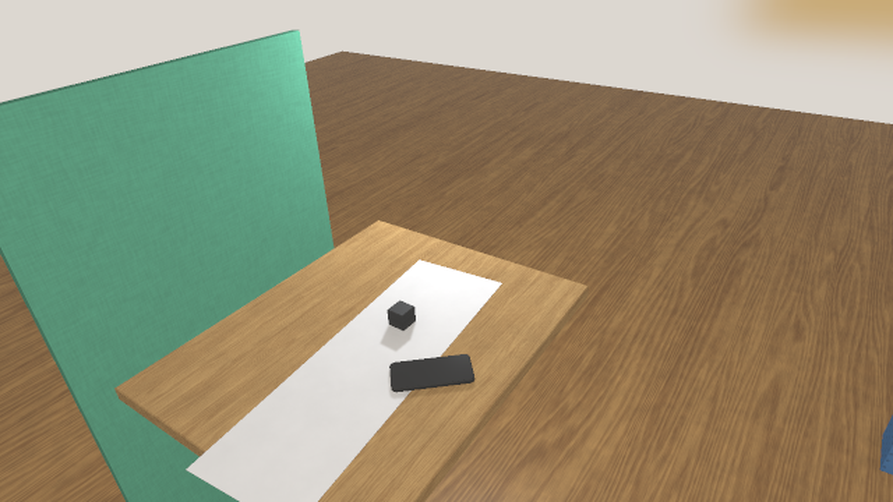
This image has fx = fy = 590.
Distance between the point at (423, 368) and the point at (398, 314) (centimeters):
13.2
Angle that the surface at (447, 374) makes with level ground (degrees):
0
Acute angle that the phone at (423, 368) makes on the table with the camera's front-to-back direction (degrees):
84
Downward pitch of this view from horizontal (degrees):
31
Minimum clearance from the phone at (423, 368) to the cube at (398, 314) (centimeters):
9.0
